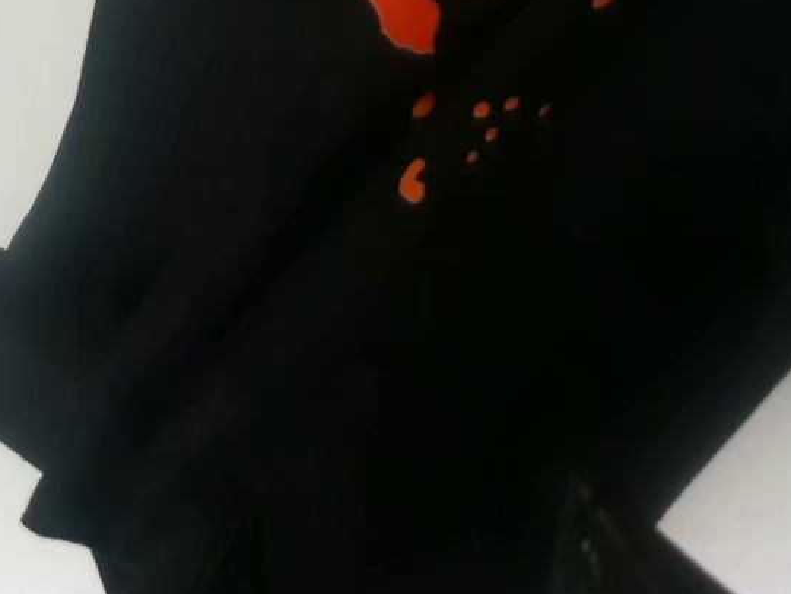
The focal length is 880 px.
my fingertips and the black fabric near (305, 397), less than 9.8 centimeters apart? yes
